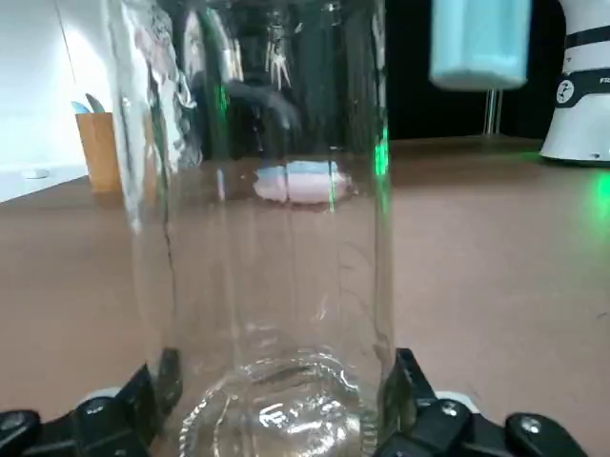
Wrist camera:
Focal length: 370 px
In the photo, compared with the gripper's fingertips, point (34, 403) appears lower.
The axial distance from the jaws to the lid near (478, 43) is 13.1 centimetres.
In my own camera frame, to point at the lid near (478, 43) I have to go up.
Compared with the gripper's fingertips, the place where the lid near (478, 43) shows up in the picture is higher.
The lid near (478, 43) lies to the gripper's right.
